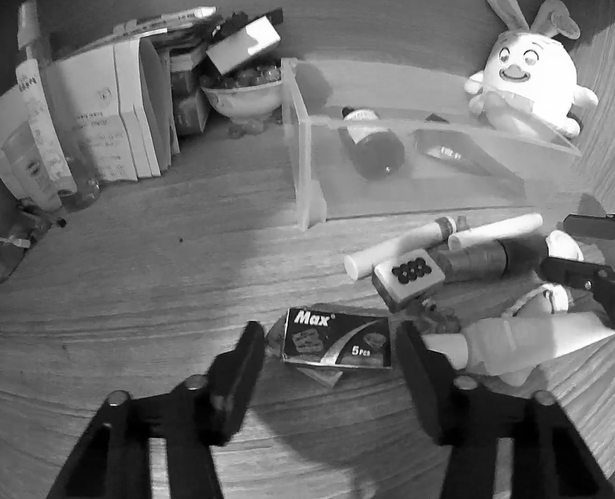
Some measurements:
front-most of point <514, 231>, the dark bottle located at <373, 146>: the dark bottle located at <373, 146>
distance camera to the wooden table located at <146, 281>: 16.2 centimeters
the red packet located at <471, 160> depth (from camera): 16.3 centimeters
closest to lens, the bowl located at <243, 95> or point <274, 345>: point <274, 345>
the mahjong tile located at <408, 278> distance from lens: 14.4 centimeters
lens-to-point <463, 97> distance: 27.3 centimeters
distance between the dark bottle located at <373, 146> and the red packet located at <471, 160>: 7.5 centimeters
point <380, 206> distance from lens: 19.0 centimeters
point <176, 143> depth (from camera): 25.5 centimeters
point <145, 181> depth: 23.4 centimeters
